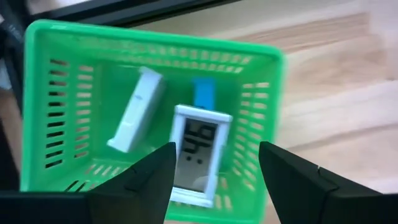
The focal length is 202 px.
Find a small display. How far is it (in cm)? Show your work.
Pixel: (199, 152)
Edge pixels: (186, 203), (204, 110)
Size in pixels = √((204 - 186)² + (203 - 110)²) = 95 px
Actual size ≈ 6.2 cm
Depth = focal length × actual size / size in pixels = 202 × 6.2 / 95 = 13.2 cm
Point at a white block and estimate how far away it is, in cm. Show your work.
Pixel: (135, 112)
Edge pixels: (120, 150), (155, 72)
Size in pixels = √((155 - 120)² + (150 - 72)²) = 85 px
Actual size ≈ 6.1 cm
Depth = focal length × actual size / size in pixels = 202 × 6.1 / 85 = 14.5 cm
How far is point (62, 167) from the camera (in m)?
0.146
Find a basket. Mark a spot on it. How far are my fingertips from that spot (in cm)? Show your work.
Where the fingertips would meet: pixel (219, 149), depth ≈ 11.0 cm
Basket: pixel (155, 37), depth ≈ 11.5 cm
Ahead = object depth - fingertip depth = 11.5 - 11.0 = 0.5 cm
Right of the fingertips ≈ -3.6 cm
Down from the fingertips ≈ -6.3 cm
Straight-line distance = √(ahead² + right² + down²) = √(0.5² + (-3.6)² + (-6.3)²) = 7.3 cm
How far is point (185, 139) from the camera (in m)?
0.129
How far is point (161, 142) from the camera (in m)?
0.177
